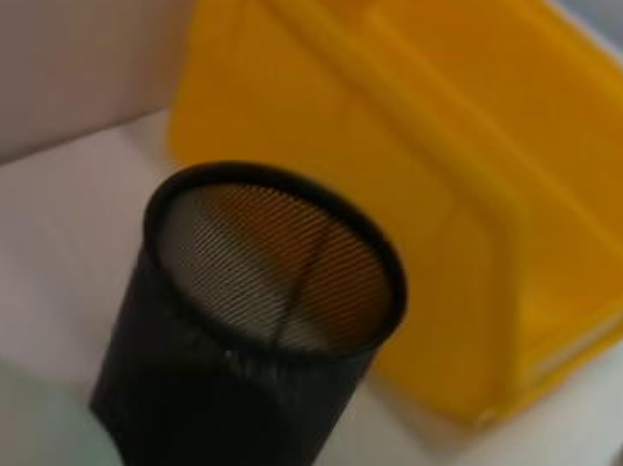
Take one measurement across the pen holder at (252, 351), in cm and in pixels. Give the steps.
Physical size ≈ 7.7 cm
Edge pixels: (126, 293), (337, 421)
Apparent size = √((337 - 126)² + (421 - 293)²) = 247 px
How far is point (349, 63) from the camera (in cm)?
38.7
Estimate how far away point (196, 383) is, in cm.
30.4
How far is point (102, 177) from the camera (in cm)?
45.9
